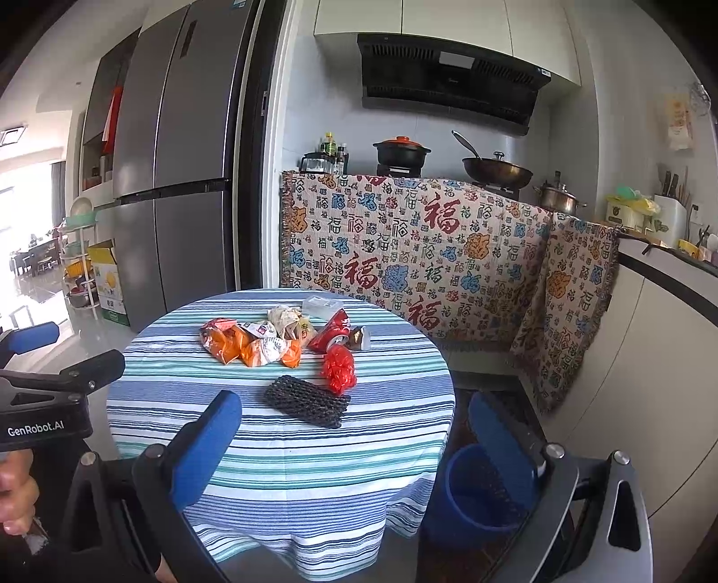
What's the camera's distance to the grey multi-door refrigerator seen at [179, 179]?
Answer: 0.835 m.
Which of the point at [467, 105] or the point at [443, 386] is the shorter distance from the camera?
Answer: The point at [443, 386].
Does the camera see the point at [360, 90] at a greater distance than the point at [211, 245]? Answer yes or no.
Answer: Yes.
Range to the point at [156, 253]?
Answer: 0.994 m.
